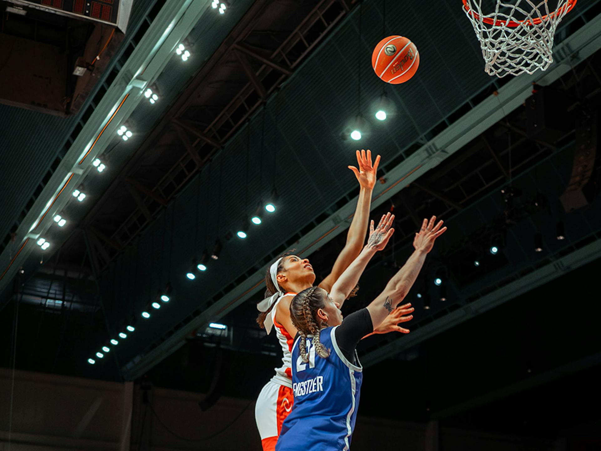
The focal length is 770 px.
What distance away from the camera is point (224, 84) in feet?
52.2

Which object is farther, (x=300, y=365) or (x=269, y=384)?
(x=269, y=384)

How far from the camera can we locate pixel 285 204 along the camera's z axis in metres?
15.0

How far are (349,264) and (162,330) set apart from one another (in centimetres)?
1513

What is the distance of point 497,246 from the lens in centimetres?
1525

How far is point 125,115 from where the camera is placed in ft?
39.5

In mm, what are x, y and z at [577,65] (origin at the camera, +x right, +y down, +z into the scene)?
(4394, -2546, 12164)

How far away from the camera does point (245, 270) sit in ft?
54.9

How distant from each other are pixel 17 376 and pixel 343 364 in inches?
678

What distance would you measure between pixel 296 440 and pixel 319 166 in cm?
1028

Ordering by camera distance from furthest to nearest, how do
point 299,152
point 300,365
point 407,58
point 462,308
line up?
point 462,308
point 299,152
point 407,58
point 300,365

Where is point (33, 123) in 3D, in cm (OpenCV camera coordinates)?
(-422, -162, 1212)

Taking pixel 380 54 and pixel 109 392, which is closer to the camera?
pixel 380 54

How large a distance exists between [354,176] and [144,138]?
386 centimetres

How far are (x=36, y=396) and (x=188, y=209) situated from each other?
6628mm

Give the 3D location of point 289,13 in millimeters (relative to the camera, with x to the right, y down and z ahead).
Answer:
(-213, -3959, 14281)

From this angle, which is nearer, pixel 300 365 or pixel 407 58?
pixel 300 365

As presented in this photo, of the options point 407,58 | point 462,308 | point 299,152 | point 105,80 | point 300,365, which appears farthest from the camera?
point 462,308

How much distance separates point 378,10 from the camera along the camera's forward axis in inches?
472

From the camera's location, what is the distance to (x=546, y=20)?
7.27 metres

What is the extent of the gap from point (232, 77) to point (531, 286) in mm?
7738

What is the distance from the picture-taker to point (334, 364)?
13.5 ft

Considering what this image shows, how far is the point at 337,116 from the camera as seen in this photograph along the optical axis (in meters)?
13.2
